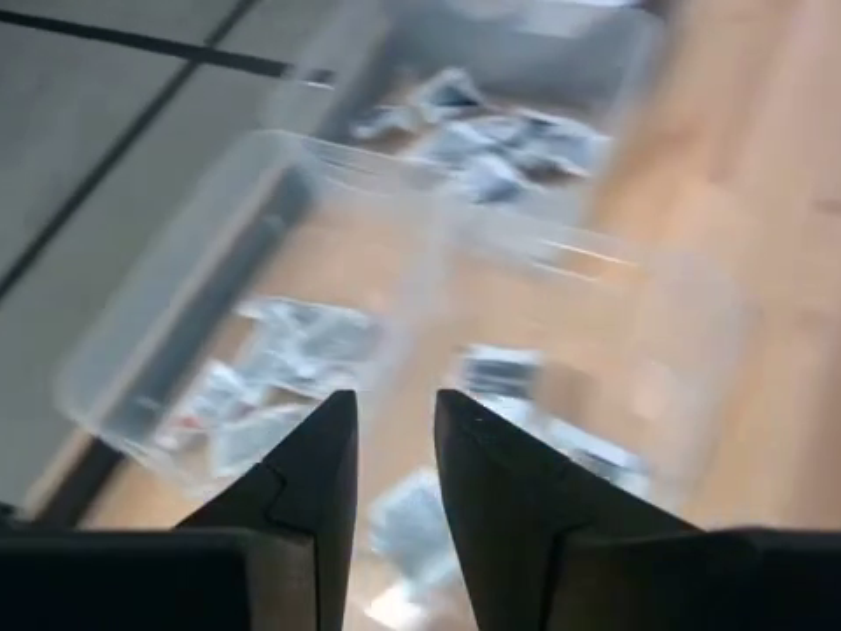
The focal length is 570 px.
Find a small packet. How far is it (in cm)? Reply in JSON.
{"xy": [601, 456], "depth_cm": 27.3}
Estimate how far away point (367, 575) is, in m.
0.27
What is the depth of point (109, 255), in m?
1.61
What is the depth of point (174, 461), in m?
0.33
